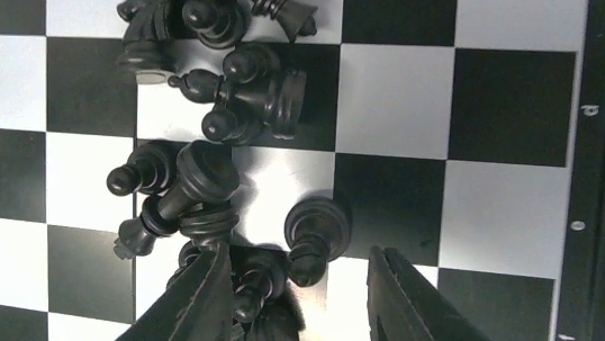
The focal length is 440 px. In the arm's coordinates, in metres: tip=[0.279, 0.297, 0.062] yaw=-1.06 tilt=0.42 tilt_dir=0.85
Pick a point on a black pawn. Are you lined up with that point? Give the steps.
Black pawn: pixel (147, 172)
Where the gripper would land: (310, 240)
Gap right in the image: about -0.049 m
Gap up in the image: about 0.016 m
Image right, in the arm's axes = (cos(yaw), sin(yaw)) = (cos(-1.06), sin(-1.06)) = (0.489, -0.872)
Image up, in the arm's axes = (-sin(yaw), cos(yaw)) = (0.872, 0.489)
Move = gap right * image right + gap up * image up = -0.049 * (0.489, -0.872) + 0.016 * (0.872, 0.489) = (-0.010, 0.051) m
Goal = tip + move = (0.279, 0.297) + (-0.010, 0.051) = (0.269, 0.348) m
Distance to move = sqrt((-0.010)^2 + 0.051^2) = 0.052 m
Lined up (within 0.02 m)? 0.052 >= 0.02, so no
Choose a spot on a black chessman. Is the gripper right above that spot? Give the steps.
Black chessman: pixel (317, 224)
Where the gripper would land: (310, 240)
Gap right in the image: about 0.001 m
Gap up in the image: about 0.003 m
Image right, in the arm's axes = (cos(yaw), sin(yaw)) = (cos(-1.06), sin(-1.06)) = (0.489, -0.872)
Image up, in the arm's axes = (-sin(yaw), cos(yaw)) = (0.872, 0.489)
Move = gap right * image right + gap up * image up = 0.001 * (0.489, -0.872) + 0.003 * (0.872, 0.489) = (0.003, 0.001) m
Goal = tip + move = (0.279, 0.297) + (0.003, 0.001) = (0.282, 0.298) m
Distance to move = sqrt(0.003^2 + 0.001^2) = 0.003 m
Lined up (within 0.02 m)? 0.003 < 0.02, so yes
